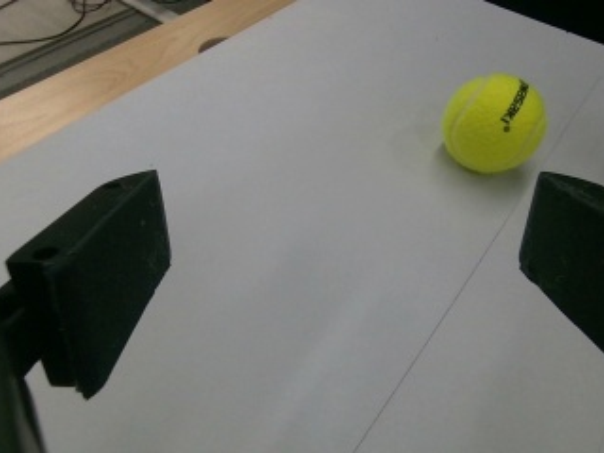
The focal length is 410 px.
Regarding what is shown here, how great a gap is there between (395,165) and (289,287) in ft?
0.416

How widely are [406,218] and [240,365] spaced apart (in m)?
0.140

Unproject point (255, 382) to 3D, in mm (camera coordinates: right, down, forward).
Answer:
(-23, 78, 206)

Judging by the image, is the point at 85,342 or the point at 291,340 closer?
the point at 85,342

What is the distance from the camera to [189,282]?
0.781 ft

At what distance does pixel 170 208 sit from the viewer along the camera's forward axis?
0.884 ft

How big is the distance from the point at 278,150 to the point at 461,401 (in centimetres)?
20.3

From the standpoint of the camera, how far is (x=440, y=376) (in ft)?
0.688

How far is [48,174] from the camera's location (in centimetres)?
28.4

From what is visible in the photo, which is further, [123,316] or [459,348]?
[459,348]

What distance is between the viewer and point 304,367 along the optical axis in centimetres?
21.1

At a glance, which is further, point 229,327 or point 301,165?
point 301,165

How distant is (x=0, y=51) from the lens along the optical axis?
1521 mm

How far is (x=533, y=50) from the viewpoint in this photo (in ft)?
1.320

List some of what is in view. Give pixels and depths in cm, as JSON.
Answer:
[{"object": "loose ball", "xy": [493, 123], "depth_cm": 25.2}]

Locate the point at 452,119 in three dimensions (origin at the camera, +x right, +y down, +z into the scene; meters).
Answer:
(0.102, -0.072, 0.272)

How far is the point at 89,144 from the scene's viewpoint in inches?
11.91

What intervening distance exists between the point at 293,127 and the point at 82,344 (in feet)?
0.892
